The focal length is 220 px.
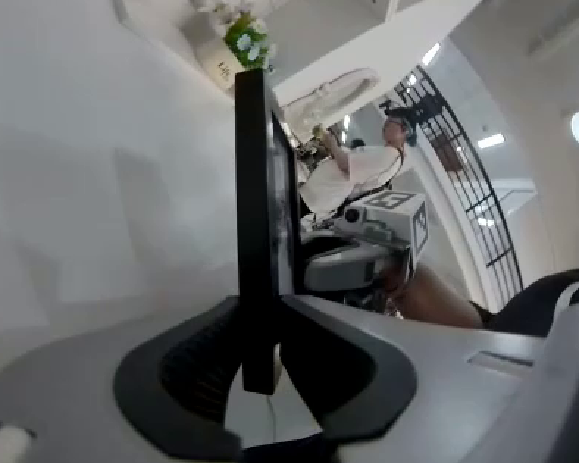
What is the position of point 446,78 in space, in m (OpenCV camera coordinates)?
(3.665, -3.232, 3.759)

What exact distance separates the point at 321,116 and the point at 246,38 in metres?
1.589

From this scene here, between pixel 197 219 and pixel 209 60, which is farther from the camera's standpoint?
pixel 209 60

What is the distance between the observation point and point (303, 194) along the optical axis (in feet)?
4.696

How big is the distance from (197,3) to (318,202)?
3.992ft

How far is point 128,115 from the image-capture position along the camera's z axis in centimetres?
15.8

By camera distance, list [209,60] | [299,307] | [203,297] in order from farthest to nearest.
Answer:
[209,60], [203,297], [299,307]

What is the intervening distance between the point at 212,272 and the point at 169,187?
0.295 ft

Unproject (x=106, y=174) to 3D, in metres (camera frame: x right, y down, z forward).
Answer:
(-0.129, -0.037, 0.122)

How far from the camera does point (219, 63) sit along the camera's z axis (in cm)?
40.5

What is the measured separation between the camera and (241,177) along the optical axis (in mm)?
97

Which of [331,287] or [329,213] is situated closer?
[331,287]

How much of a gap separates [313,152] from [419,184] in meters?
3.658

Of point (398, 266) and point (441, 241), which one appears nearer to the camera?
point (398, 266)

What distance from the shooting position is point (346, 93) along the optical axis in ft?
5.199

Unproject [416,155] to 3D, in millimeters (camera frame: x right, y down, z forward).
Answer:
(2603, -1450, 4028)

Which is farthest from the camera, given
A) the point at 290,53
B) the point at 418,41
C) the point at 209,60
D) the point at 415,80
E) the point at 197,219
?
the point at 415,80

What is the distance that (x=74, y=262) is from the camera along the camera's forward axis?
0.086m

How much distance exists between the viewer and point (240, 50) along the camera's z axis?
381 millimetres

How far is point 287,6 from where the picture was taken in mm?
467

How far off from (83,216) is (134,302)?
60 mm

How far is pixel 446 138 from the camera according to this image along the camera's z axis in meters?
4.035

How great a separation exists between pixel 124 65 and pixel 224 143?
21.5 cm
